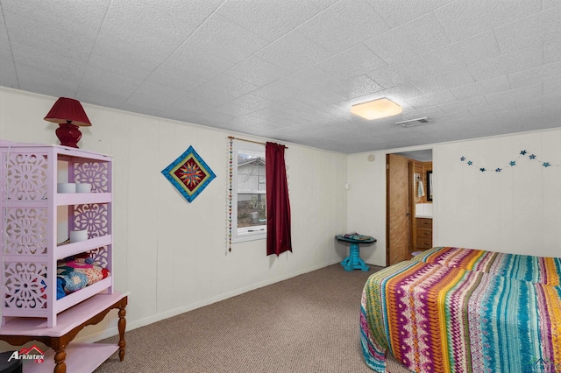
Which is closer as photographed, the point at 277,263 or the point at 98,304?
the point at 98,304

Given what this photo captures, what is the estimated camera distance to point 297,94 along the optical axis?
2.35 meters

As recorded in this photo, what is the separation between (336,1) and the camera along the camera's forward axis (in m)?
1.21

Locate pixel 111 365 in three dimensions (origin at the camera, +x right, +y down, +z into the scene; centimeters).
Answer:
(-140, 149, 226)

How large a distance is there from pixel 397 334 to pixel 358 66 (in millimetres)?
2043

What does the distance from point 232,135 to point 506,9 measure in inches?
122

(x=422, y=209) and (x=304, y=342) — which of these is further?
(x=422, y=209)

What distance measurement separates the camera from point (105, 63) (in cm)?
181

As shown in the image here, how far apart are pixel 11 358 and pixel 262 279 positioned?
2.91 metres

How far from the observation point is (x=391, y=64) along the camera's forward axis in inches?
70.5

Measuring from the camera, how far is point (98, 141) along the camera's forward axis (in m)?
2.70

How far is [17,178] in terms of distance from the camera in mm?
1824

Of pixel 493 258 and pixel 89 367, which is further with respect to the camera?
pixel 493 258

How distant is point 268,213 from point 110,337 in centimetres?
240

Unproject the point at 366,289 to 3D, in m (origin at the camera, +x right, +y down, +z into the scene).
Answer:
(0.75, 0.89, 2.35)

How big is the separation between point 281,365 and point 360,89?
2386mm

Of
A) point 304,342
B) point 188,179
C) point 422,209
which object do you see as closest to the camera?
point 304,342

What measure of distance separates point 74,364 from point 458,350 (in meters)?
2.76

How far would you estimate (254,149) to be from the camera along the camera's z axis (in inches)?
164

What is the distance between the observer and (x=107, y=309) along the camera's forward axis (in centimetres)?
209

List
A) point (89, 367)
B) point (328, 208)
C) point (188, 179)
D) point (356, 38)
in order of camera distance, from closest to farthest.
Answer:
point (356, 38)
point (89, 367)
point (188, 179)
point (328, 208)

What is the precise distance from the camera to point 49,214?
69.1 inches

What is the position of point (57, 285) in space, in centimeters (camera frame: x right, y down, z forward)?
(-151, 67, 183)
